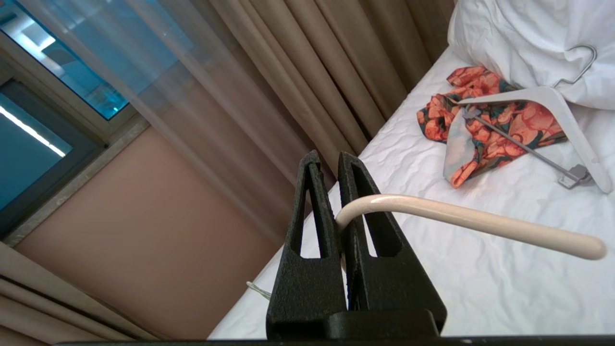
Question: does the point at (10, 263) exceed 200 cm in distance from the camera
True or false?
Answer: false

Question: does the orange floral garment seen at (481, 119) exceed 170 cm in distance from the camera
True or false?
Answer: false

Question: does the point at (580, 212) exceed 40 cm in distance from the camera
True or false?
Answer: true

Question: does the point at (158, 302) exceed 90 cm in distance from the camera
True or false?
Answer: true

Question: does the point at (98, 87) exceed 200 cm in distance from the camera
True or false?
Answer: false

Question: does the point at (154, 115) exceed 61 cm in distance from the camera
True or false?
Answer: true

